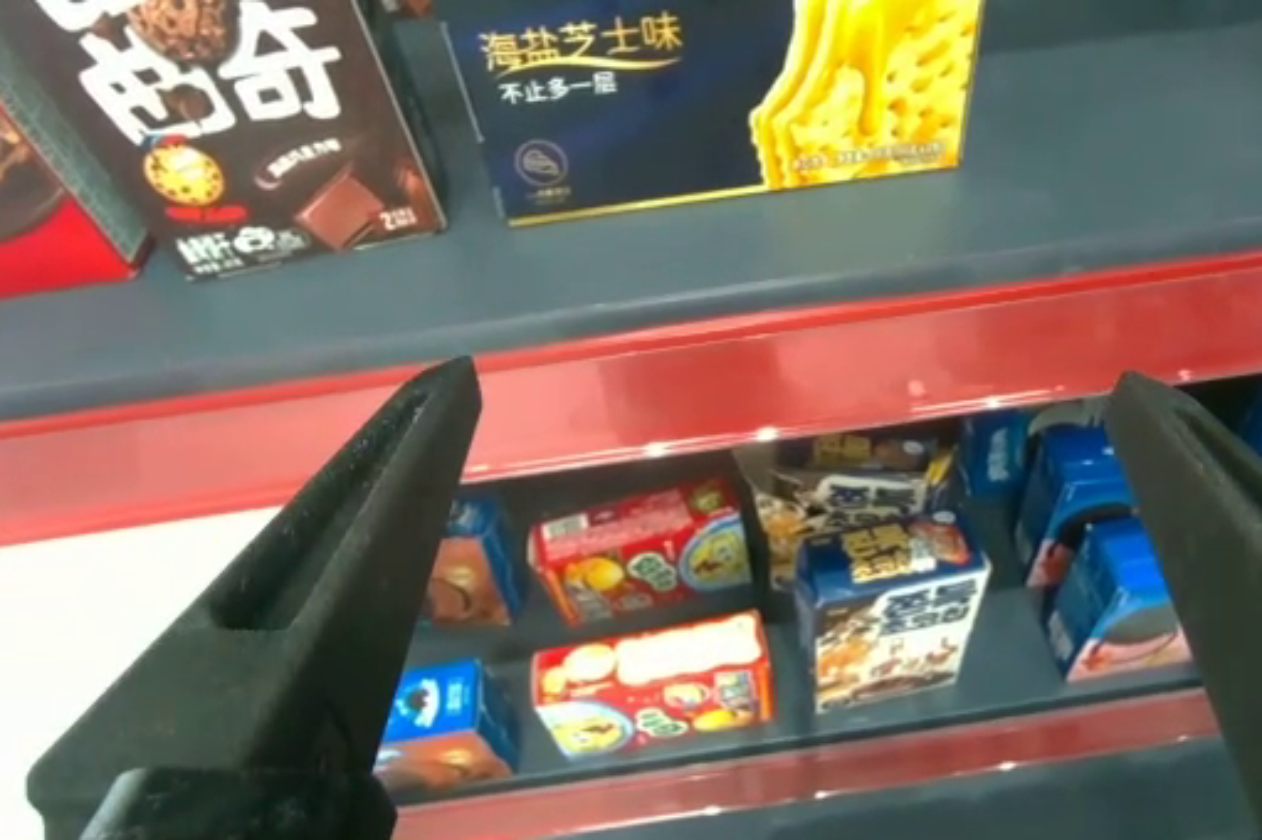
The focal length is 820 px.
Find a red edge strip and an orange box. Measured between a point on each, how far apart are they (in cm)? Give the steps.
Red edge strip: at (705, 384), depth ≈ 25.6 cm
Orange box: at (665, 685), depth ≈ 49.7 cm
Difference in the image plane ≈ 17.1 cm
Depth difference = 49.7 - 25.6 = 24.1 cm
Straight-line distance = √(difference in the image plane² + depth difference²) = √(17.1² + 24.1²) = 29.6 cm
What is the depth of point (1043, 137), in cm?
30.1
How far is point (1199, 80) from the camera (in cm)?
32.3
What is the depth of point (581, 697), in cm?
49.5
